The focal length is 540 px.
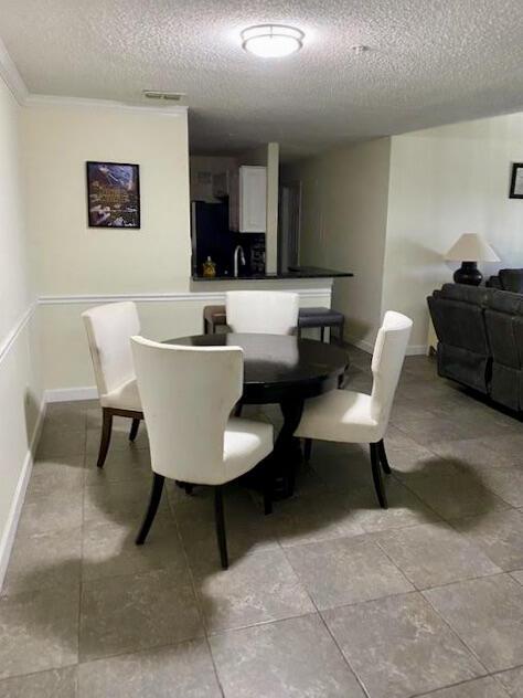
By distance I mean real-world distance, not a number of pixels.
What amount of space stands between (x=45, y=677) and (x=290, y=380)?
1.39 meters

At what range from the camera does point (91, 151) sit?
389cm

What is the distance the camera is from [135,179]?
4.00 metres

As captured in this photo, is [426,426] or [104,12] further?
[426,426]

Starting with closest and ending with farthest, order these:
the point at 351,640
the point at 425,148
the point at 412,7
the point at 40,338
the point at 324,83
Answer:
the point at 351,640 < the point at 412,7 < the point at 324,83 < the point at 40,338 < the point at 425,148

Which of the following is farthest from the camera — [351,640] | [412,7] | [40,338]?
[40,338]

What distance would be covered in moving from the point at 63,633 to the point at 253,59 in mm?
2723

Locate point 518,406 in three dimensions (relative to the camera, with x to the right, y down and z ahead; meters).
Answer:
(1.78, 0.40, 3.72)

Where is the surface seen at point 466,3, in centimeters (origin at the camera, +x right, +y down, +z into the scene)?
(80, -134, 209)

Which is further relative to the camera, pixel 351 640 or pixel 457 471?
pixel 457 471

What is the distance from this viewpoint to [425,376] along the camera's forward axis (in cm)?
497

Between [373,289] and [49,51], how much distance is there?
3.91 metres

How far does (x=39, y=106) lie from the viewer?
3.71 metres

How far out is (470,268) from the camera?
5.32m

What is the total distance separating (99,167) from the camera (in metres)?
3.92

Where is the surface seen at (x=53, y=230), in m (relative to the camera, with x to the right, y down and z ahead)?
(-1.52, -0.87, 3.93)

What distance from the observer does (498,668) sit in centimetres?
168

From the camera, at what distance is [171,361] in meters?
1.97

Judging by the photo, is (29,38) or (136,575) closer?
(136,575)

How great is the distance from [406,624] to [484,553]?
24.0 inches

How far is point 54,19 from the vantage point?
2.26m

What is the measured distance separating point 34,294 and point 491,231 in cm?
459

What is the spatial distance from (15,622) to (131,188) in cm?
304
